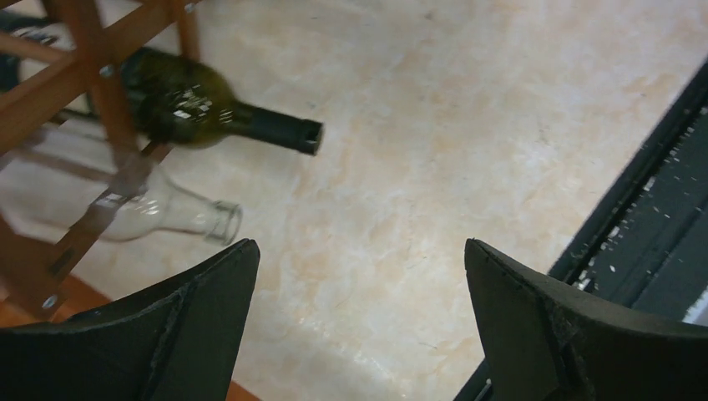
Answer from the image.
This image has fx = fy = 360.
With the camera held level facing south, which way from centre lies the wine bottle located at (63, 180), west or east? Format: JSON
Answer: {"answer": "east"}
If a hook dragged the wine rack located at (37, 262) horizontally until it lined up with the picture's centre, would it move left or right? Format: JSON
Answer: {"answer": "right"}
